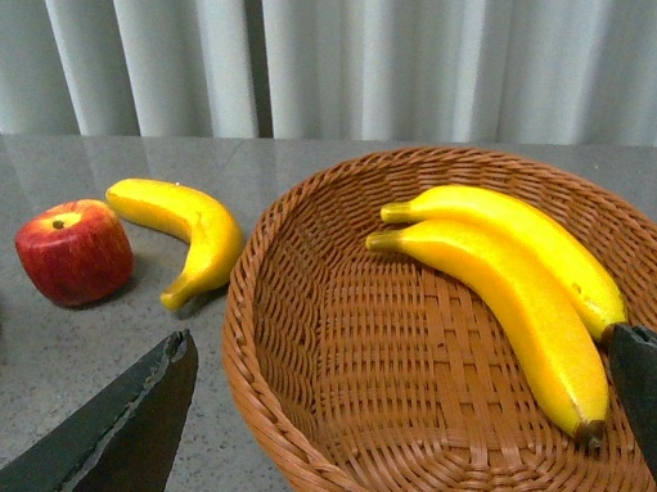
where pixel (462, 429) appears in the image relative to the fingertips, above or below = below
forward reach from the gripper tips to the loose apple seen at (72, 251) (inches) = 7.9
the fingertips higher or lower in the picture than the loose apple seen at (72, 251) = lower
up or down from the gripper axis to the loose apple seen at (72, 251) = down
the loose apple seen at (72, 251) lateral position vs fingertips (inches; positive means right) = -7.3
